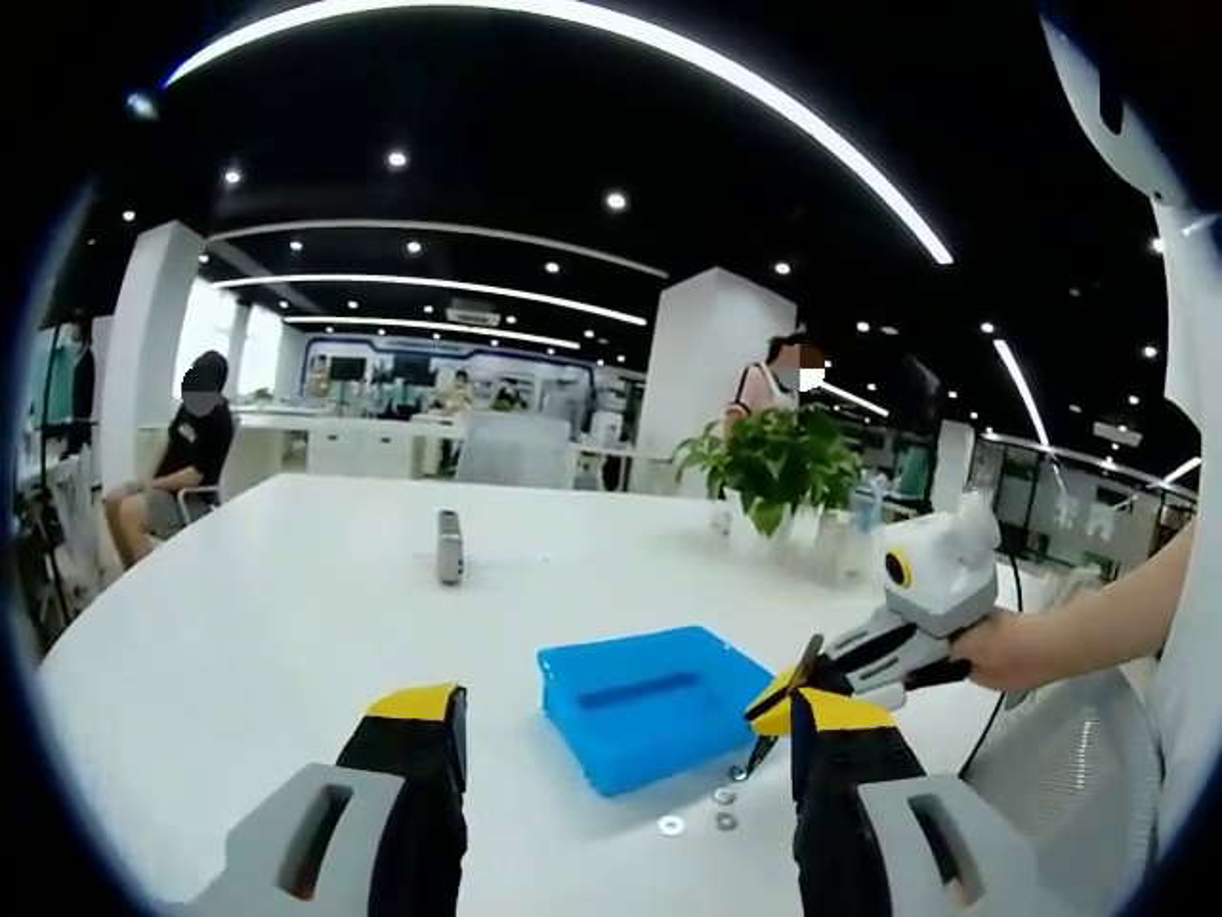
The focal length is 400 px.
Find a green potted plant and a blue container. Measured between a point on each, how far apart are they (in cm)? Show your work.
Green potted plant: pixel (787, 459), depth ≈ 71.6 cm
Blue container: pixel (646, 707), depth ≈ 31.1 cm
Difference in the image plane ≈ 37.3 cm
Depth difference = 71.6 − 31.1 = 40.5 cm
Total distance = √(difference in the image plane² + depth difference²) = √(37.3² + 40.5²) = 55.1 cm
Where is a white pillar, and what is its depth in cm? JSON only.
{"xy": [718, 319], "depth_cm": 311.2}
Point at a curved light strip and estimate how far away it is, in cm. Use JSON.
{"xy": [905, 209], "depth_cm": 119.7}
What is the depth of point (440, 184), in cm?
222.9
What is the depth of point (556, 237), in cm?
324.0
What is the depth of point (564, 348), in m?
5.145
